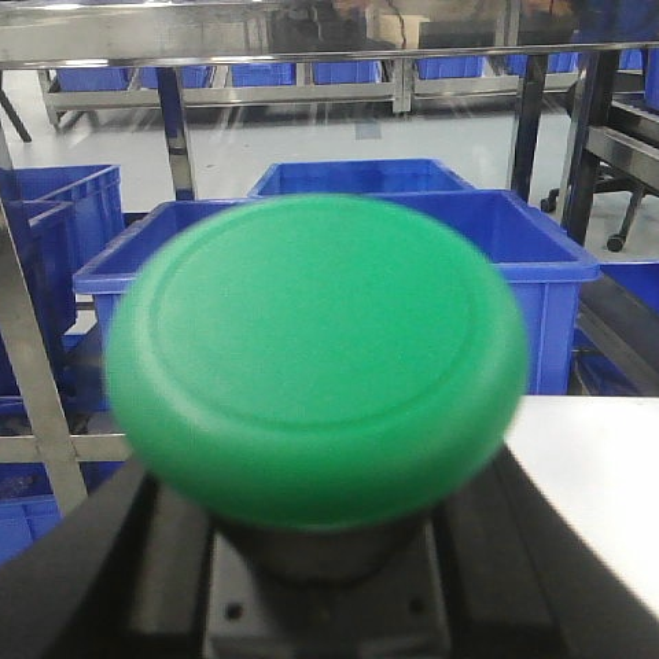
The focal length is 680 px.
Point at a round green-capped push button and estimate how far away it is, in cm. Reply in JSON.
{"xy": [315, 357], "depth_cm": 7.4}
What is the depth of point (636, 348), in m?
0.83
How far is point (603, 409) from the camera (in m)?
0.61
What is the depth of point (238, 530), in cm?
8.2
